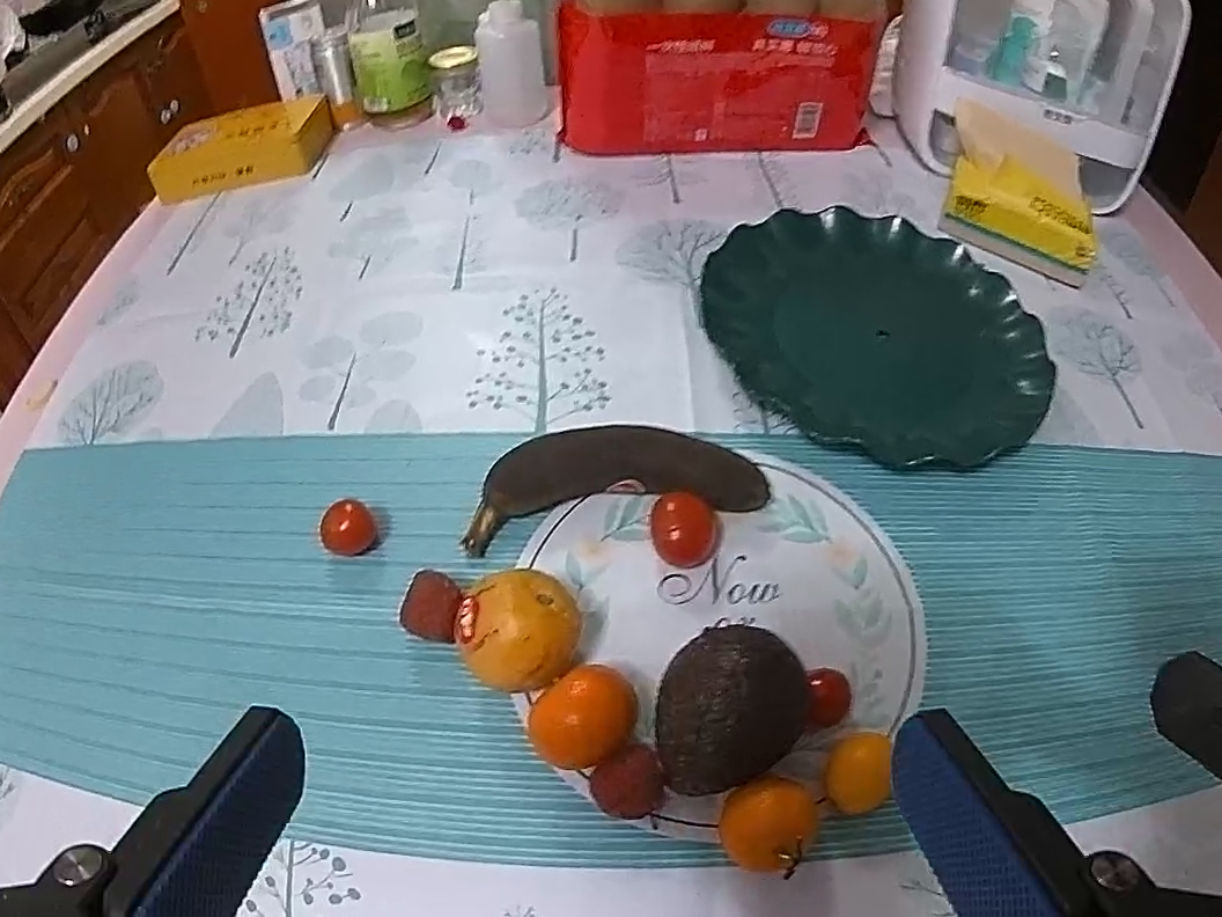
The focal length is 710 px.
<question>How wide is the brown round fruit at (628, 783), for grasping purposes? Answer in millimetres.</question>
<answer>Just about 29 millimetres.</answer>
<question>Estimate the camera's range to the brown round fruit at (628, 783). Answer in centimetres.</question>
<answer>The depth is 26.1 centimetres.</answer>
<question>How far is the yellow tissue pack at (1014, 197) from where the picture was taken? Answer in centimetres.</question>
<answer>45.4 centimetres.</answer>
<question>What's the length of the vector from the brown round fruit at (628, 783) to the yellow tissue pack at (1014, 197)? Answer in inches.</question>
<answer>About 20.4 inches apart.</answer>
